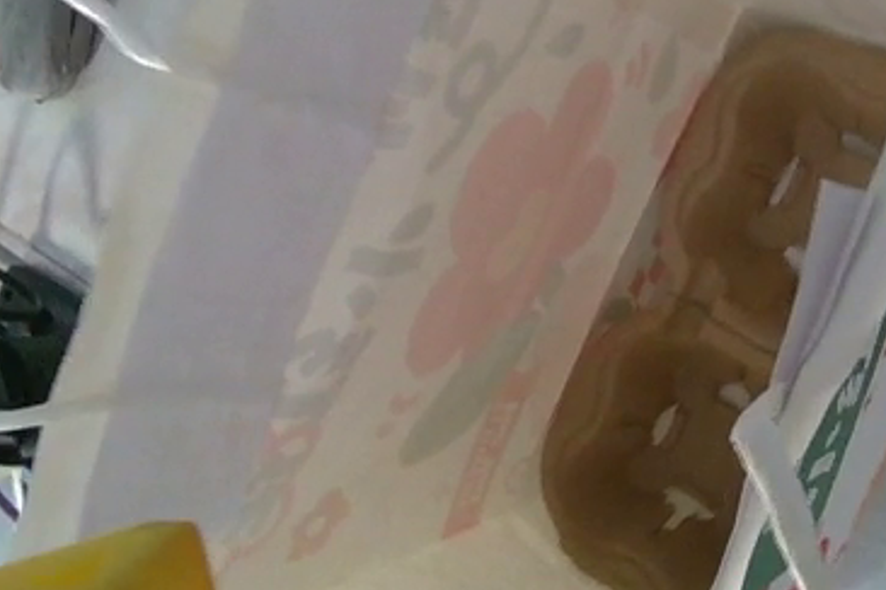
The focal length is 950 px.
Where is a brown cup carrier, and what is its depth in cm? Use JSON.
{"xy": [749, 327], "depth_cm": 34.5}
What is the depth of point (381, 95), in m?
0.20
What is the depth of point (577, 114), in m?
0.28
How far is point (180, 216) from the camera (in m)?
0.18
